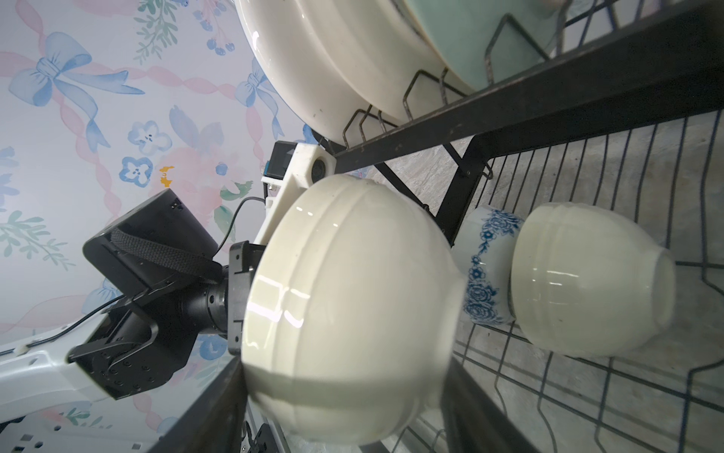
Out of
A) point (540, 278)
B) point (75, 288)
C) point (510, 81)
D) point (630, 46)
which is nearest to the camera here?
point (630, 46)

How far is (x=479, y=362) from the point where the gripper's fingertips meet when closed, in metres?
0.254

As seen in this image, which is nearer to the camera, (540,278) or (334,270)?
(334,270)

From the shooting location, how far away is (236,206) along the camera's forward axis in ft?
2.149

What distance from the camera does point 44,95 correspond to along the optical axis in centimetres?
47.4

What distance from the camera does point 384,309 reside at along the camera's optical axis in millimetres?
76

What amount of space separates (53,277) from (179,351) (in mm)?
498

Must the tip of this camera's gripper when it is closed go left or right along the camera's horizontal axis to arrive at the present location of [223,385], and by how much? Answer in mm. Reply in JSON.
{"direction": "left", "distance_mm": 33}

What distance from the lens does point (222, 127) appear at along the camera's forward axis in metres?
0.639

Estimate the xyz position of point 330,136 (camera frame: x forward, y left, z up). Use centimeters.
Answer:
(20.1, 0.9, 6.7)

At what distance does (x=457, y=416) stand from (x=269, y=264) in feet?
0.216

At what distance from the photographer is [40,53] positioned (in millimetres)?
473

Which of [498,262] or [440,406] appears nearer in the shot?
[440,406]

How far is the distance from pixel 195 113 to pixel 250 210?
0.811ft

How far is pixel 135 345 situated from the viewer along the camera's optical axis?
202 mm

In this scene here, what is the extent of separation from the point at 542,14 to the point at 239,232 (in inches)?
25.86

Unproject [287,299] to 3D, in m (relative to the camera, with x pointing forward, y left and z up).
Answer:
(0.075, 0.016, -0.020)

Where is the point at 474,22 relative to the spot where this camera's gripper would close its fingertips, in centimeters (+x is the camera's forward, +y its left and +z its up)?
(1.0, -5.6, 12.9)

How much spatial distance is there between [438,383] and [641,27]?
109 millimetres

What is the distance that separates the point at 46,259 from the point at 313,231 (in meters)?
0.680

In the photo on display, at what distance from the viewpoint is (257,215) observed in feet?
2.237

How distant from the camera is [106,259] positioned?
0.176 metres

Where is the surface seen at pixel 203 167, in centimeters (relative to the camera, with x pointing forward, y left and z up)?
(61.4, 33.5, 13.4)

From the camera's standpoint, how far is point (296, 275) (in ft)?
0.253

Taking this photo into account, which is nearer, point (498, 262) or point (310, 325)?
point (310, 325)

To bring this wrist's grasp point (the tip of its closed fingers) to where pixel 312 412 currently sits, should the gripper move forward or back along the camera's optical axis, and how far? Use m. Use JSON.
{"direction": "back", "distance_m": 0.018}

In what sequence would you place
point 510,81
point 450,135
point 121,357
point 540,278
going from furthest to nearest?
point 121,357 > point 540,278 > point 450,135 > point 510,81
